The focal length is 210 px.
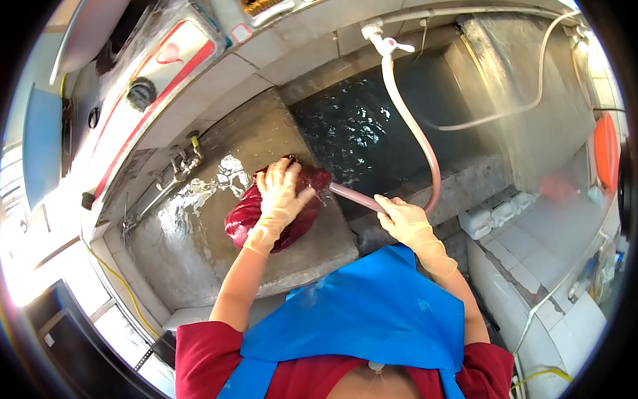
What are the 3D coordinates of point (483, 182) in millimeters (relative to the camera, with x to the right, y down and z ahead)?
(572, -51, 555)

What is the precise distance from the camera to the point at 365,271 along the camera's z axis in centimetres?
50.0

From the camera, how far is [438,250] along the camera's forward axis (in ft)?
1.167

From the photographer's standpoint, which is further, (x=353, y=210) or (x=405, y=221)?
(x=353, y=210)

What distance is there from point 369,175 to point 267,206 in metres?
0.399

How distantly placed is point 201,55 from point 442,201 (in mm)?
720

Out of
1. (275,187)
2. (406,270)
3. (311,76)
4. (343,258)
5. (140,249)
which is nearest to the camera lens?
(406,270)

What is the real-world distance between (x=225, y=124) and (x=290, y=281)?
1.786ft

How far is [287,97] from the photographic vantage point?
0.566m

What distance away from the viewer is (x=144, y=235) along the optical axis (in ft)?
2.471

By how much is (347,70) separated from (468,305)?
0.657 meters

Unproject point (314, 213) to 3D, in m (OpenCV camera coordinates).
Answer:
(-0.013, 0.040, 0.579)

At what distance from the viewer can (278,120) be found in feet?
1.785

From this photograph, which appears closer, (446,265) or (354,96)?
(446,265)

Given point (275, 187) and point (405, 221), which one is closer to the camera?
point (405, 221)

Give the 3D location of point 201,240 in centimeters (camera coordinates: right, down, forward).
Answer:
(-45.2, 16.3, 70.1)

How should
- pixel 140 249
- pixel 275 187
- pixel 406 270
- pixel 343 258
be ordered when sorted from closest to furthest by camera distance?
pixel 406 270 → pixel 275 187 → pixel 343 258 → pixel 140 249

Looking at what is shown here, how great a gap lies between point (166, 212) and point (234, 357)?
2.508 feet

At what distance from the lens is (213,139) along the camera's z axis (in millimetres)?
574

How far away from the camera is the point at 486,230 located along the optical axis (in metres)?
0.991

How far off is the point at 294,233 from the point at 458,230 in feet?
4.252

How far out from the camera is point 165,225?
2.357ft

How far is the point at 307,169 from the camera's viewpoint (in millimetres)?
555
